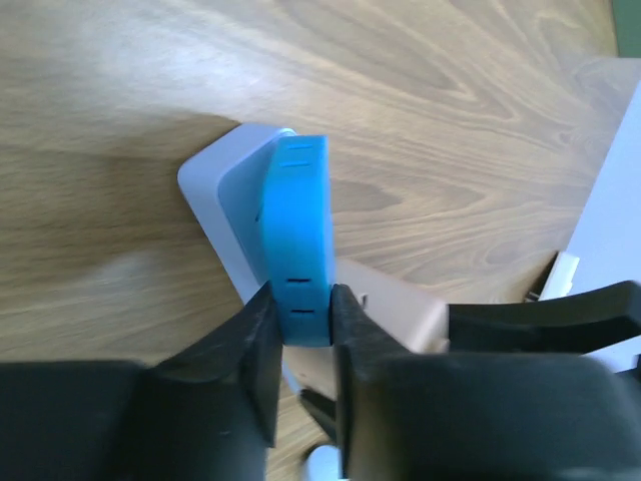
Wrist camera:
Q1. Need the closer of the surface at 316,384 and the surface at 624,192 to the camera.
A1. The surface at 316,384

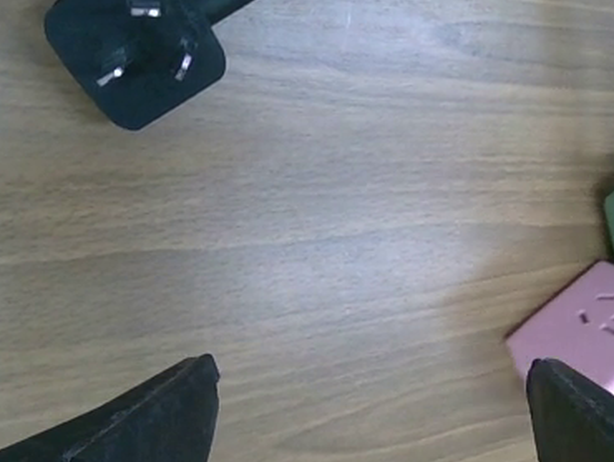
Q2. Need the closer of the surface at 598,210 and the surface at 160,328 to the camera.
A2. The surface at 160,328

